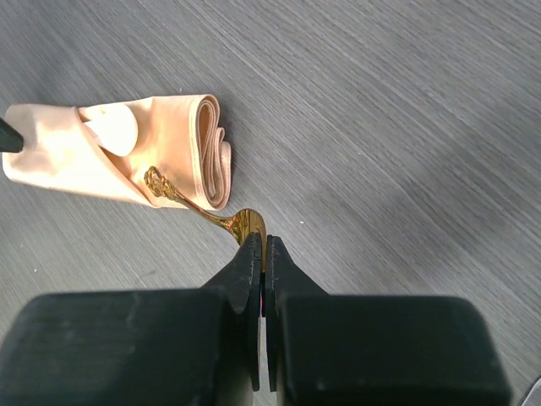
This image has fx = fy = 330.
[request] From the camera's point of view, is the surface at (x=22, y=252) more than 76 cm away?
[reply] No
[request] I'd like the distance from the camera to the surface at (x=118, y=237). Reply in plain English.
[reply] Approximately 31.6 cm.
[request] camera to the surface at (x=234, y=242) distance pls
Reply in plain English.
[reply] About 27.0 cm from the camera.
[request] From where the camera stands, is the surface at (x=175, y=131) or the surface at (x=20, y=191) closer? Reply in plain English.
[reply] The surface at (x=175, y=131) is nearer the lens.
